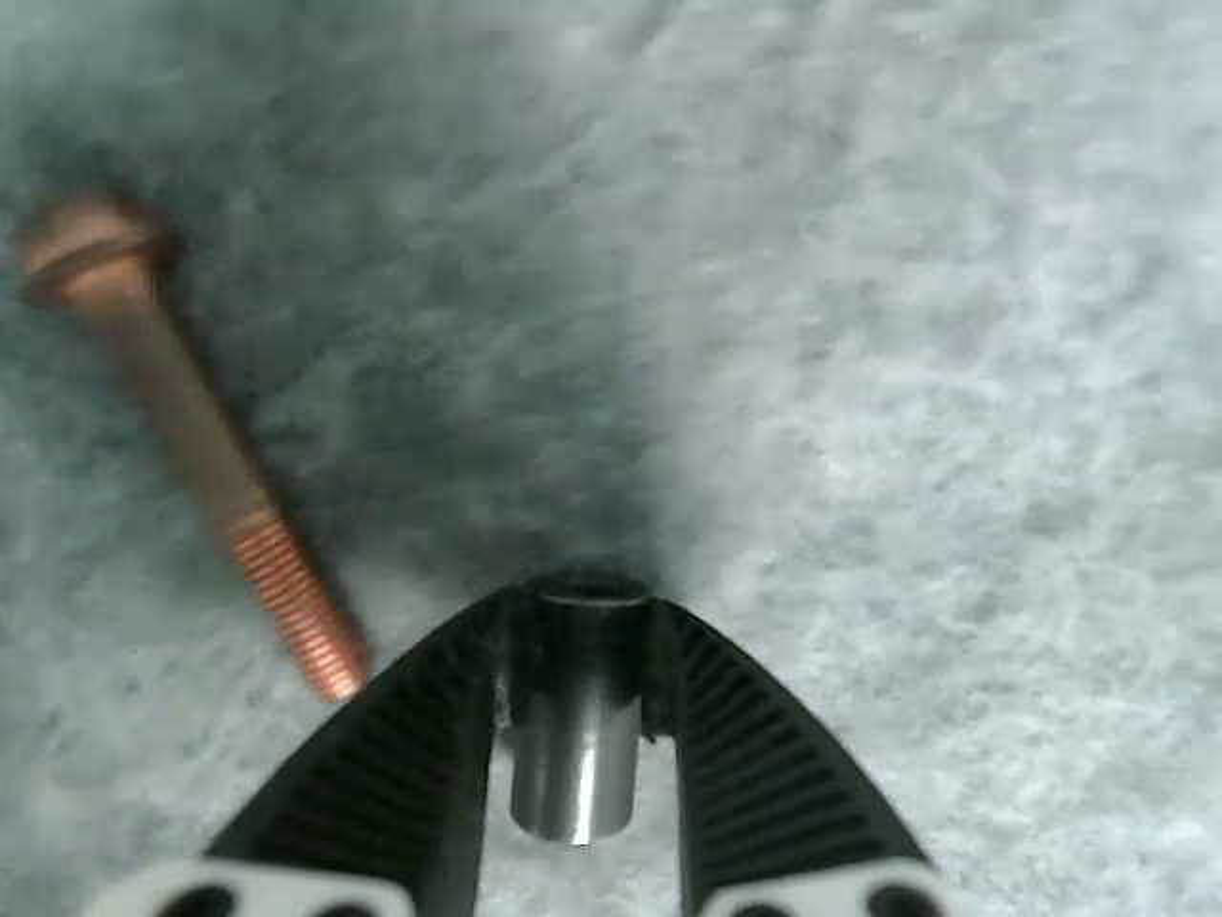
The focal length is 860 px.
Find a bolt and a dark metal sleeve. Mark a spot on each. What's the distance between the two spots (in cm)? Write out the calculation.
Bolt: at (189, 449), depth ≈ 11.4 cm
Dark metal sleeve: at (575, 746), depth ≈ 10.9 cm
Difference across the image ≈ 6.3 cm
Depth difference = 11.4 − 10.9 = 0.5 cm
Total distance = √(difference across the image² + depth difference²) = √(6.3² + 0.5²) = 6.3 cm
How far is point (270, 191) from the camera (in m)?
0.113
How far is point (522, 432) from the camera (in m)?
0.119
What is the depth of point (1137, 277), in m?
0.119
